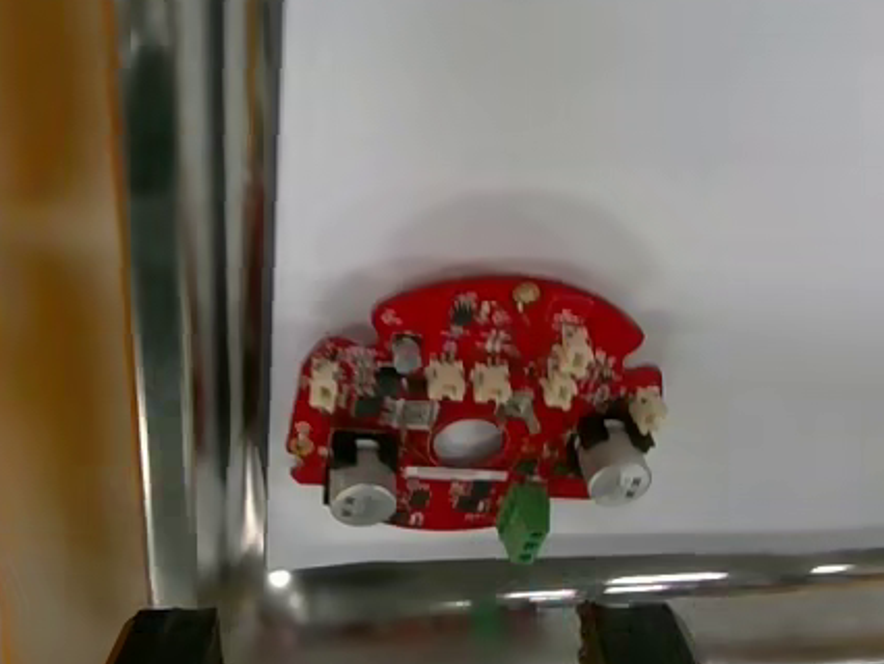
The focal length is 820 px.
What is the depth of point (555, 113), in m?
0.180
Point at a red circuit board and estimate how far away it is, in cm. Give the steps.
Location: (534, 362)
Endpoints: (291, 427), (661, 378)
Span in pixels = √((661 - 291)² + (427 - 378)²) = 373 px
True span ≈ 9.2 cm
Depth = focal length × true span / span in pixels = 820 × 9.2 / 373 = 20.2 cm
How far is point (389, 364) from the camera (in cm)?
18.8
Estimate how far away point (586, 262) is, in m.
0.197
